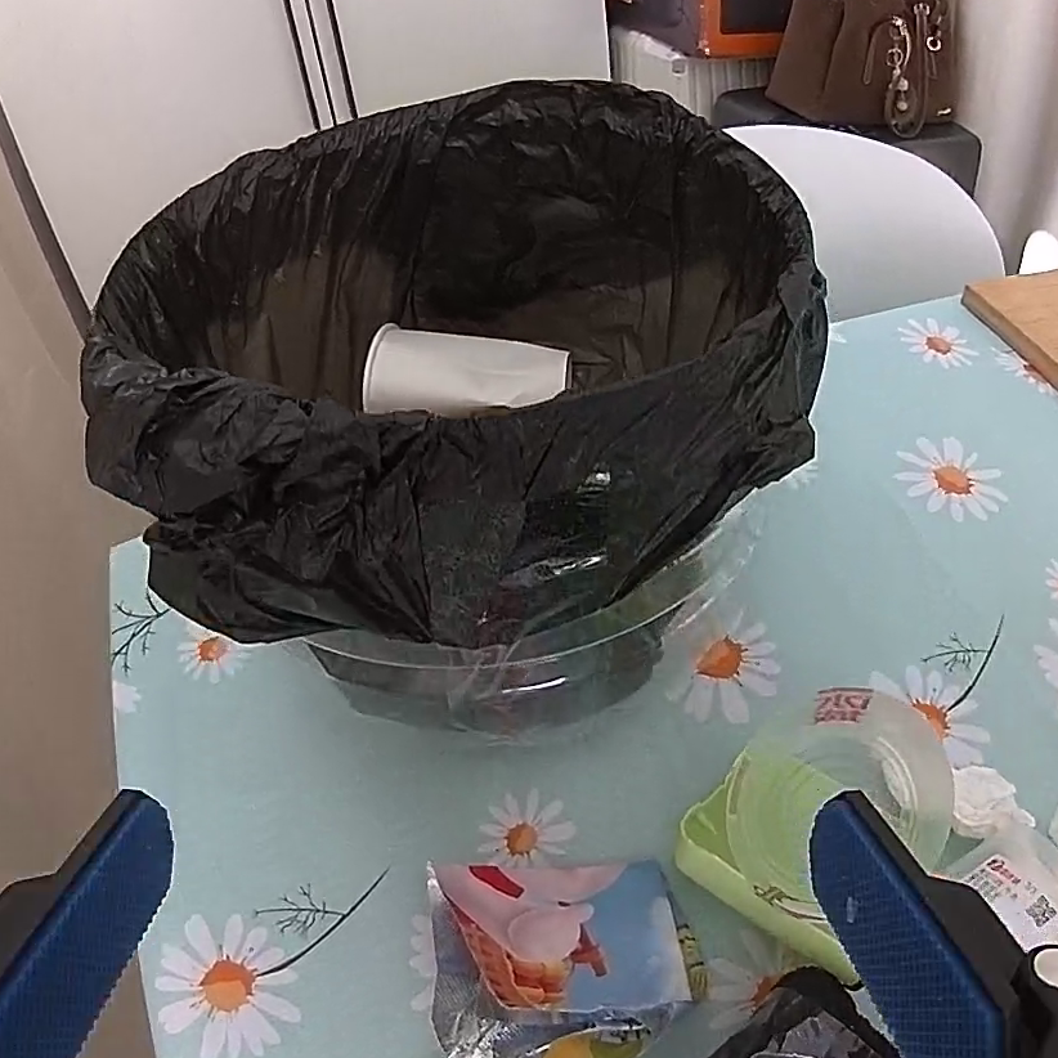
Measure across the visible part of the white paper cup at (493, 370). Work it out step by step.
True size ≈ 9.2 cm
Edge pixels: (365, 368), (568, 372)
Apparent size = √((568 - 365)² + (372 - 368)²) = 203 px
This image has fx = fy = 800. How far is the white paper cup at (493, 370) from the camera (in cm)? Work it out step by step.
Distance = focal length × true size / apparent size = 800 × 9.2 / 203 = 36.3 cm
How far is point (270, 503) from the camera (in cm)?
16.6
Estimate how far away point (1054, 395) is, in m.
0.41
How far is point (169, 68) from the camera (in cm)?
96.0
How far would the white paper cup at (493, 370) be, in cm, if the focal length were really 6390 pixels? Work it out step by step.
Distance = focal length × true size / apparent size = 6390 × 9.2 / 203 = 289.6 cm
